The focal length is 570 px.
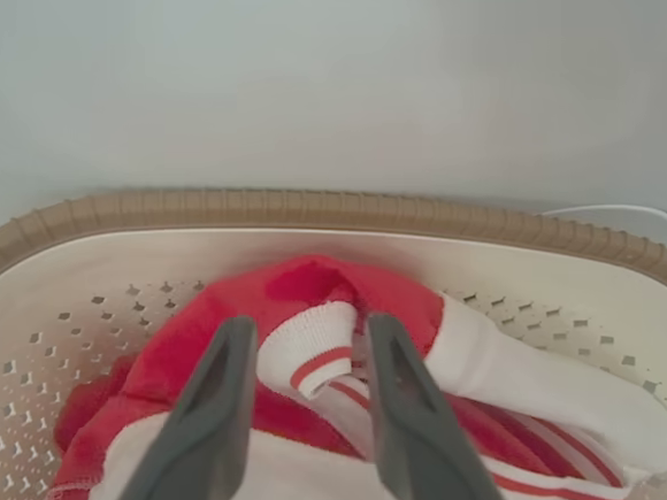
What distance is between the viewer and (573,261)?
197mm

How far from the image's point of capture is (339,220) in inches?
7.84

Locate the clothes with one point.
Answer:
(528, 404)

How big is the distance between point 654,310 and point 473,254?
0.064m

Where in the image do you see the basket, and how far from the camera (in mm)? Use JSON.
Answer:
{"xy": [322, 208], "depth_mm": 197}

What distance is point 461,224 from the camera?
0.662ft

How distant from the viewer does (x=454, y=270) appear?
0.680 ft

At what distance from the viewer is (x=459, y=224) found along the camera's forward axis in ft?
0.662

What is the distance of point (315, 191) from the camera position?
19.7 cm

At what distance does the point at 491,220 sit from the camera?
0.202 meters

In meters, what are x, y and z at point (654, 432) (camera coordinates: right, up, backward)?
(0.104, -0.059, -0.184)

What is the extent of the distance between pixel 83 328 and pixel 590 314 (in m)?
0.189

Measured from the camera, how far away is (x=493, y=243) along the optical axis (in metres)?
0.201

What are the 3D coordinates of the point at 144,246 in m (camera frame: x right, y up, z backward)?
(-0.066, 0.001, -0.192)
